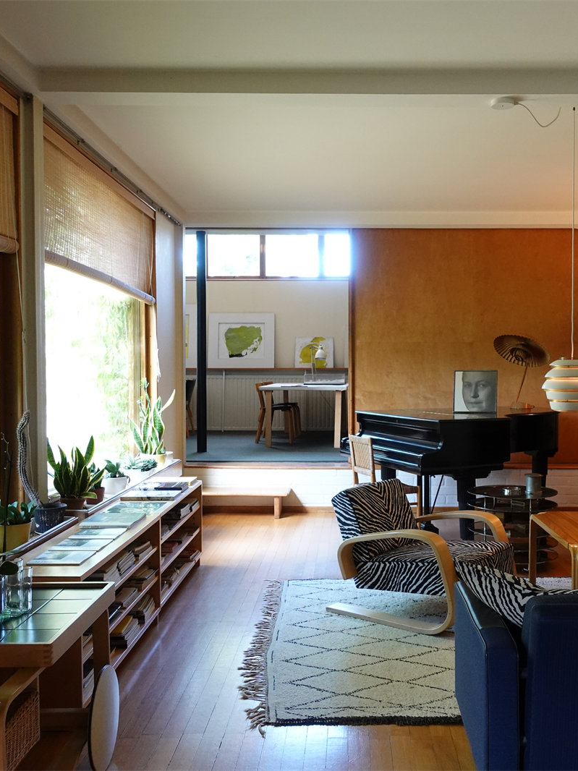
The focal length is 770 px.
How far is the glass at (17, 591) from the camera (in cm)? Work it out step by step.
Endpoints: (19, 560), (18, 615)
True size ≈ 18.5 cm
Apparent size = sqrt((19 - 18)^2 + (615 - 560)^2) = 55 px
Distance from the camera = focal length * true size / apparent size = 770 * 18.5 / 55 = 259.0 cm
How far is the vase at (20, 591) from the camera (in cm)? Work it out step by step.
Endpoints: (19, 558), (18, 616)
True size ≈ 19.1 cm
Apparent size = sqrt((19 - 18)^2 + (616 - 558)^2) = 58 px
Distance from the camera = focal length * true size / apparent size = 770 * 19.1 / 58 = 253.6 cm
